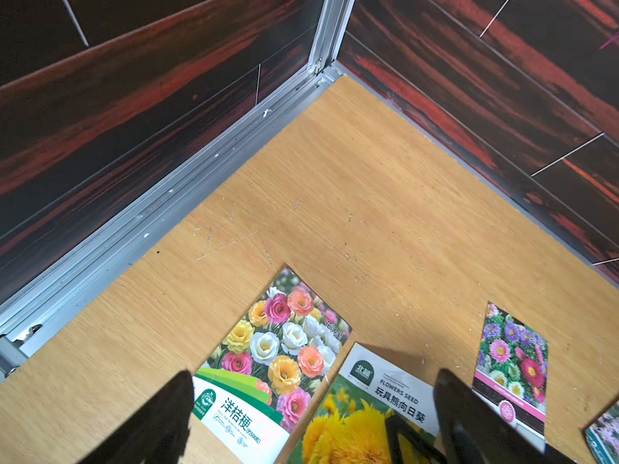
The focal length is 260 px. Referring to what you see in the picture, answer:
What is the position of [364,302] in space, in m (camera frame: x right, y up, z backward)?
(0.077, -0.092, -0.362)

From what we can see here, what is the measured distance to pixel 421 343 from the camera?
36.1cm

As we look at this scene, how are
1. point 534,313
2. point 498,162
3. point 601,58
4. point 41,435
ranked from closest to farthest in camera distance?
point 41,435
point 601,58
point 534,313
point 498,162

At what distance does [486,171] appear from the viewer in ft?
1.68

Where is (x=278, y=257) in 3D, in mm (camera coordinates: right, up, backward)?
(-42, -33, -355)

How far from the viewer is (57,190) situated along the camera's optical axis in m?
0.27

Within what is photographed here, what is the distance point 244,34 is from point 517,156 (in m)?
0.48

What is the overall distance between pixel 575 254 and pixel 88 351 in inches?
31.38

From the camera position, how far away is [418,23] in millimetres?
413

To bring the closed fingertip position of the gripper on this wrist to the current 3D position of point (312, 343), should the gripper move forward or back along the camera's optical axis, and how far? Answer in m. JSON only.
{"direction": "forward", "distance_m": 0.229}

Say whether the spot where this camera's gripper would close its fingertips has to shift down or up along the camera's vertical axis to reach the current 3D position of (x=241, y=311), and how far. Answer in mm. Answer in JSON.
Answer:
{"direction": "down", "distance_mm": 41}

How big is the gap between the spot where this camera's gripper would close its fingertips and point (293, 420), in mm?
244

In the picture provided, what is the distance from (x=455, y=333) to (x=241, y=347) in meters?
0.30

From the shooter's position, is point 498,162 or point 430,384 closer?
point 430,384

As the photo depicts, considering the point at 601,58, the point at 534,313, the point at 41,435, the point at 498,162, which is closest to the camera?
the point at 41,435

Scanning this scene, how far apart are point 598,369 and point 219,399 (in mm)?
590

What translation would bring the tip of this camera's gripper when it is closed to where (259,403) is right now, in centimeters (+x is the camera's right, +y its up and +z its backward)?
(-5.5, -12.7, -19.1)

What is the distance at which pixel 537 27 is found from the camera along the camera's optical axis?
0.34m

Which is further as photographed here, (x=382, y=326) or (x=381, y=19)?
(x=381, y=19)

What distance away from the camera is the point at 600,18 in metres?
0.31

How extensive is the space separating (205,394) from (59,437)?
128 mm

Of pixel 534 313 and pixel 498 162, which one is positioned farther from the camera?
pixel 498 162

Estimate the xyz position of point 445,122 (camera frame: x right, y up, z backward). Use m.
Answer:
(0.255, 0.191, -0.491)

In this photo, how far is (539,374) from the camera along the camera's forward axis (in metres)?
0.39

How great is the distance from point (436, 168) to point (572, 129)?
0.617ft

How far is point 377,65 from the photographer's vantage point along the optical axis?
0.49m

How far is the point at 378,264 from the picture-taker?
0.39 m
